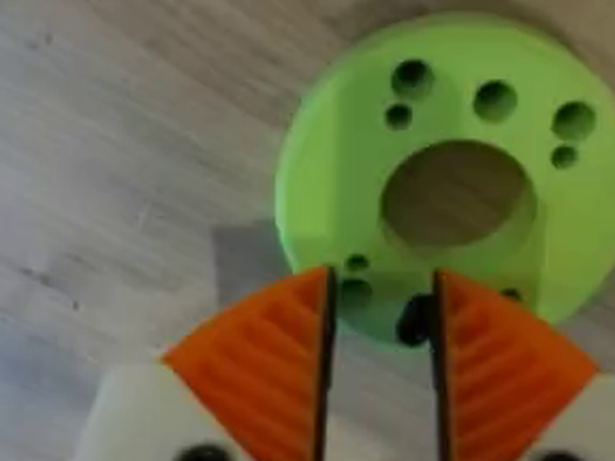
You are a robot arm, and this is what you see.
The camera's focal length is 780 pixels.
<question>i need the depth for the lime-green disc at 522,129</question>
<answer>19.8 cm.</answer>
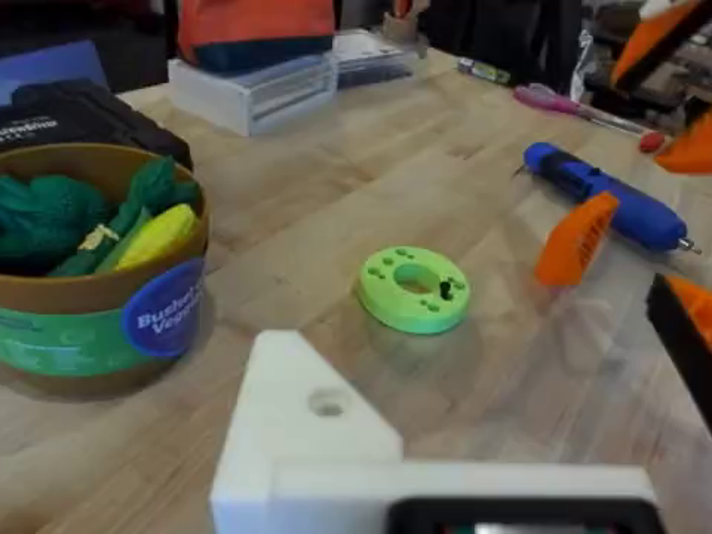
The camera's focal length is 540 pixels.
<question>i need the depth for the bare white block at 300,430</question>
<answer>9.9 cm.</answer>
